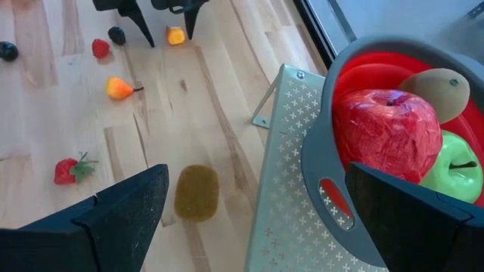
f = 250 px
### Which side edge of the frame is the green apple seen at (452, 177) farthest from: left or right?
Left.

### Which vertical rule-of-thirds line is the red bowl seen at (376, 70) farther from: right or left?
Left.

